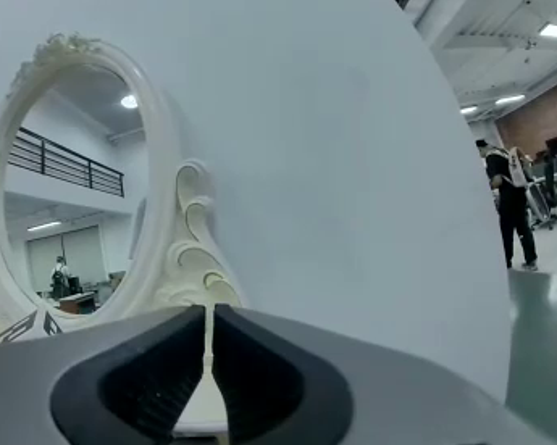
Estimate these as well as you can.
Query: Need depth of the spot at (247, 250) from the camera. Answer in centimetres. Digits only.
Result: 41.1
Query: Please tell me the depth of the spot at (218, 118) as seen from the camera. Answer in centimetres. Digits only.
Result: 40.4
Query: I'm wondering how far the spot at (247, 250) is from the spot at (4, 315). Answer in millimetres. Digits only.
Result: 551
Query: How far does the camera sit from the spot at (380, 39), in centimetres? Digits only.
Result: 47.1
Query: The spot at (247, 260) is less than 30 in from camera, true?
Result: yes
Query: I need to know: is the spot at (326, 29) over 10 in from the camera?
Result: yes
